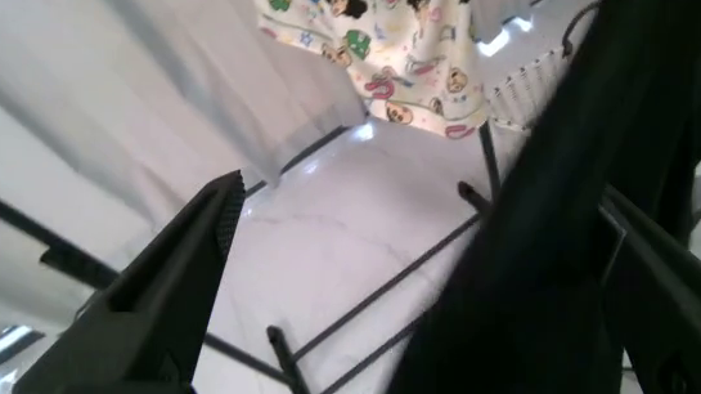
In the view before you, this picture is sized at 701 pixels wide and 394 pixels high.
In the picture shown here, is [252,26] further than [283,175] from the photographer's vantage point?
No

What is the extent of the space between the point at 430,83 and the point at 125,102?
41.47 inches

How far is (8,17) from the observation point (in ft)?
3.43

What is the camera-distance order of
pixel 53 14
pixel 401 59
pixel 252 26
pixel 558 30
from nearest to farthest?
1. pixel 401 59
2. pixel 53 14
3. pixel 252 26
4. pixel 558 30

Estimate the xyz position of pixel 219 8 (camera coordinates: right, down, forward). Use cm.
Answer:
(-39.2, -56.6, 126.0)

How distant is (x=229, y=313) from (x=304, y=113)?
0.77 metres

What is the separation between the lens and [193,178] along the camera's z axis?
5.144 feet

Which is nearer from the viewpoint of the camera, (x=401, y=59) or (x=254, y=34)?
(x=401, y=59)

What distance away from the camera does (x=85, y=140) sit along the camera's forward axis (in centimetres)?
131.0

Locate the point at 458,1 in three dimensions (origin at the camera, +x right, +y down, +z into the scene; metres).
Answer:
(0.127, -0.228, 0.478)

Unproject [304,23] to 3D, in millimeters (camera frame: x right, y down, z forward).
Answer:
(-79, -303, 730)

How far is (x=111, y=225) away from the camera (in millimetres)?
1513

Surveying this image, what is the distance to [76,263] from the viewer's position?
0.62 meters

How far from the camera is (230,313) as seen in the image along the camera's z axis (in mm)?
1371

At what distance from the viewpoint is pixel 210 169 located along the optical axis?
1571mm

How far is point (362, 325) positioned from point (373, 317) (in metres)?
0.04

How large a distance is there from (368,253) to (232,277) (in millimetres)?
498

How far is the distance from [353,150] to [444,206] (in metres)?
0.47

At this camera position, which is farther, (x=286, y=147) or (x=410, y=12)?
(x=286, y=147)

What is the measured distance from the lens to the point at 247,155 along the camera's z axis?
1533 millimetres

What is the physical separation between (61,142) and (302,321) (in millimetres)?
901

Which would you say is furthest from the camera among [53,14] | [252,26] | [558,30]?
[558,30]

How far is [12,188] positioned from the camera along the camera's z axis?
4.224 ft
